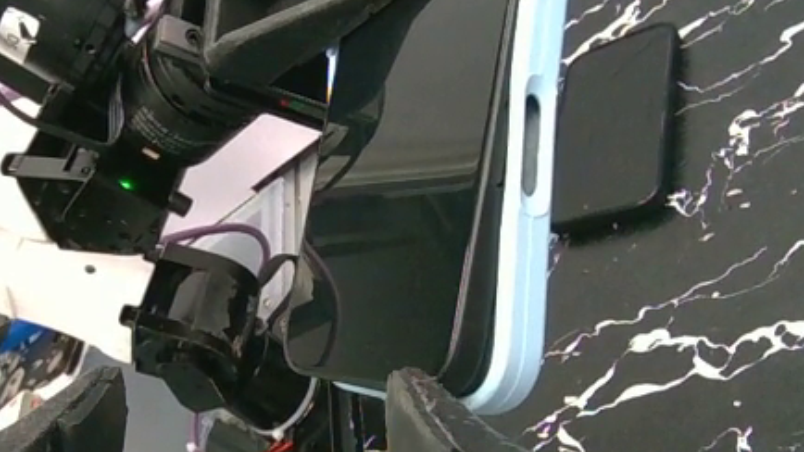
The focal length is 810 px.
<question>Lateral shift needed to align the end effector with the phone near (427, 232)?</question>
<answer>right by 3.6 cm</answer>
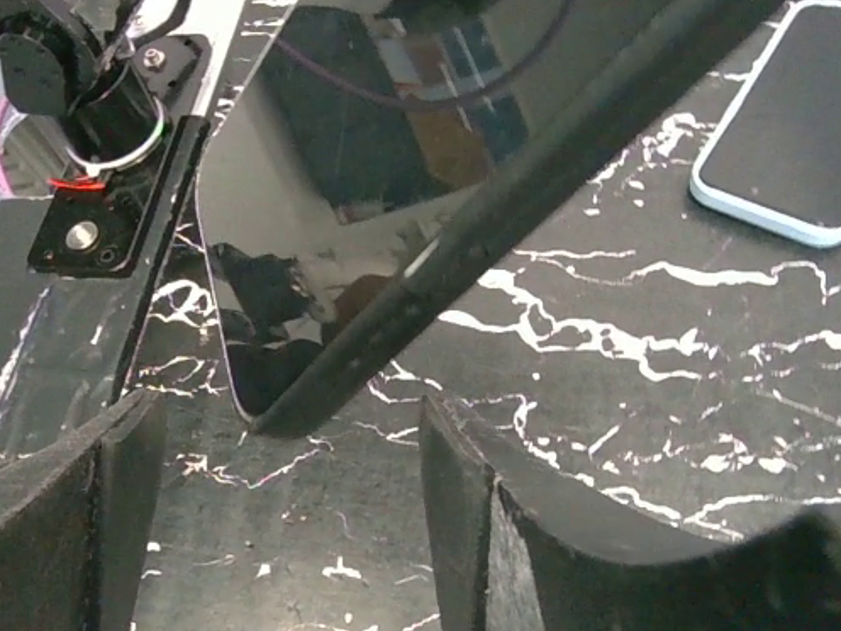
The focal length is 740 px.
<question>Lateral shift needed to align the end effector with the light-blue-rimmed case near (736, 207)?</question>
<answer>right by 20.8 cm</answer>
